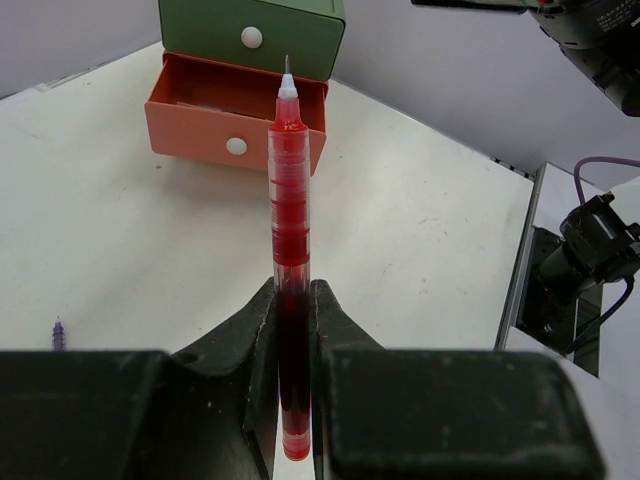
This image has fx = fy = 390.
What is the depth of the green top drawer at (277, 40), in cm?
41.2
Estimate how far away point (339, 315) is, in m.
0.105
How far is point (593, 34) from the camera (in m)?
0.198
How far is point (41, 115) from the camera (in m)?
0.528
